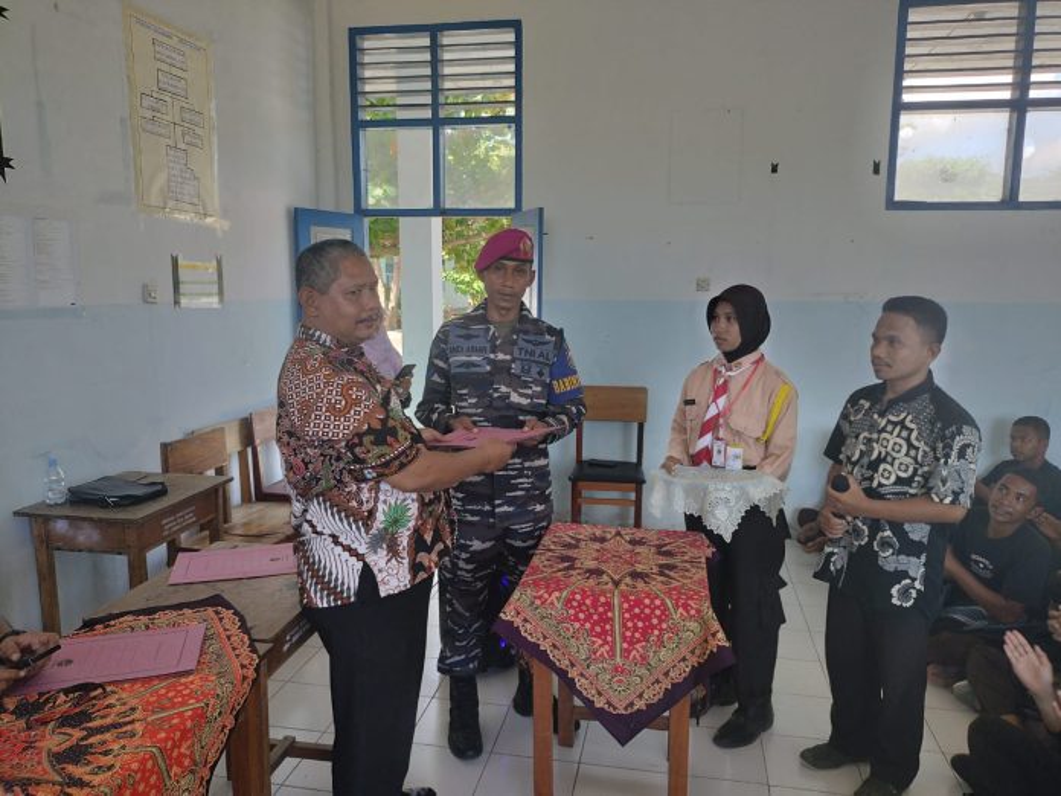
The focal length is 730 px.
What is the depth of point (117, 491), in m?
2.82
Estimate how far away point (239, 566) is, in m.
2.01
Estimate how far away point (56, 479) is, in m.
2.85
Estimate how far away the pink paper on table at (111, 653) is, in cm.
141.0
